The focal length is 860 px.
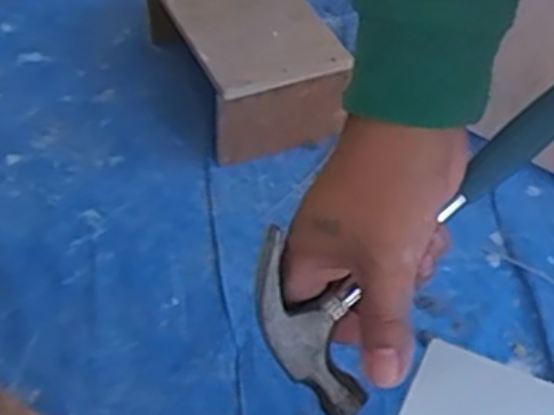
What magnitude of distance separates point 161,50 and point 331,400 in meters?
1.283

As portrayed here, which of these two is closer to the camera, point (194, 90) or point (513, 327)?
point (513, 327)

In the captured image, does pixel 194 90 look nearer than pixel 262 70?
No

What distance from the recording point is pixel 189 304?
4.005 feet

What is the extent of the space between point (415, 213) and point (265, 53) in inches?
39.48

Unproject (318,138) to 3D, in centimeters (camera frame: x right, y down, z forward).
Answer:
(6.8, -11.4, 141.2)

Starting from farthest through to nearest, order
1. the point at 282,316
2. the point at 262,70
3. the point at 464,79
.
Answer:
the point at 262,70
the point at 282,316
the point at 464,79

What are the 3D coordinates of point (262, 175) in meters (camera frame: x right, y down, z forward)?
(-0.023, -0.052, 1.375)

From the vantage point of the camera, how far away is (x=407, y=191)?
1.250 ft

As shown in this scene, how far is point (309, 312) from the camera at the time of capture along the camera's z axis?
1.410 ft

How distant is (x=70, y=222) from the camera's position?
133.9cm

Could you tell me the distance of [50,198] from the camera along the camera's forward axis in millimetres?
1364

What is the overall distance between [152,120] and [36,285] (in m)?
0.370

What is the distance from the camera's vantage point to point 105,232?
132.0 cm

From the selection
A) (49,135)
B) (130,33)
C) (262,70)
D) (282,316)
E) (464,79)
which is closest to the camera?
(464,79)

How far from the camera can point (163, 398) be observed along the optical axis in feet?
3.695

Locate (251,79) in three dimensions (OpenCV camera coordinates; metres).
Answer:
(-0.038, -0.196, 1.318)

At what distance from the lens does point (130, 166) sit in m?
1.419

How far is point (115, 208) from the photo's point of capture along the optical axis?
1365 mm

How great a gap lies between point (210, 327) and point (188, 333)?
1.21 inches

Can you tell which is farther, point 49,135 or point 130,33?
point 130,33

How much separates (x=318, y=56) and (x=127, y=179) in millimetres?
362

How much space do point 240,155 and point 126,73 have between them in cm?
33.8
